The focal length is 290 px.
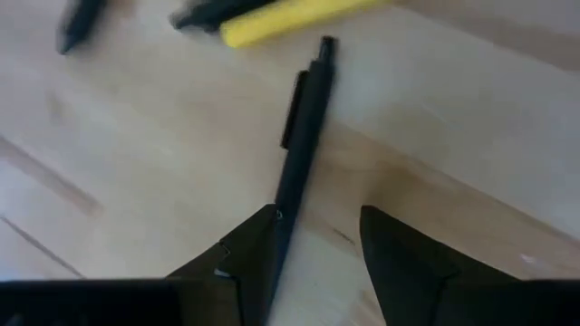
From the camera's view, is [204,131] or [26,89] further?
[26,89]

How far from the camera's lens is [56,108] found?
145 millimetres

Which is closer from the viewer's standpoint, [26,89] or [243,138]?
[243,138]

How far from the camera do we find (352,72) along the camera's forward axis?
10.3cm

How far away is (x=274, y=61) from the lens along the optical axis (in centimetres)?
11.1

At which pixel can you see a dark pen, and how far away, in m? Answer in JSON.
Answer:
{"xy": [304, 128], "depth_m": 0.107}

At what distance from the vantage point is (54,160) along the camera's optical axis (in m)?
0.148

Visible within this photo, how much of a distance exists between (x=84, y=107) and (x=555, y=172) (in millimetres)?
190

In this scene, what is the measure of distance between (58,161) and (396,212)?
0.163 metres

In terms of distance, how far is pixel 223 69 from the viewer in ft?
0.384

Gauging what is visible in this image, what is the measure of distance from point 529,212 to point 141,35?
0.531ft

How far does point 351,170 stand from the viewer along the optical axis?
0.107 metres

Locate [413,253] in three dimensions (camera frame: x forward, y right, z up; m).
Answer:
(0.068, 0.028, -0.020)

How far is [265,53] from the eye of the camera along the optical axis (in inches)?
4.40

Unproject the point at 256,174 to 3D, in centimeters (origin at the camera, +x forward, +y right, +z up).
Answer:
(11.7, -1.5, -0.3)

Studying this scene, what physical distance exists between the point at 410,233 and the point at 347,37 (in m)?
0.069

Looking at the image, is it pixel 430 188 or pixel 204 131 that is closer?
pixel 430 188

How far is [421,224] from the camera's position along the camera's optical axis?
3.99 inches
